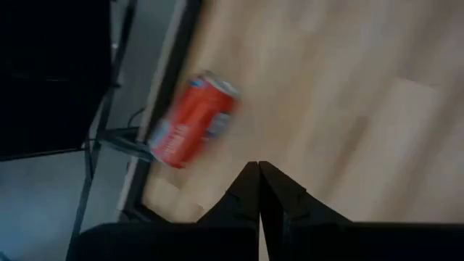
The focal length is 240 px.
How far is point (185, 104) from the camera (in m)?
0.26
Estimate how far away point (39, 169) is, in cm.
180.3
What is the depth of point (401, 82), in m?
0.24
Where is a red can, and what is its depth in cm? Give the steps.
Pixel: (193, 122)
Edges: (173, 106), (213, 137)
Size in the image = sqrt((213 - 173)^2 + (137 - 106)^2) = 51 px
Real size ≈ 6.0 cm
Distance = focal length * real size / size in the image = 240 * 6.0 / 51 = 28.2 cm
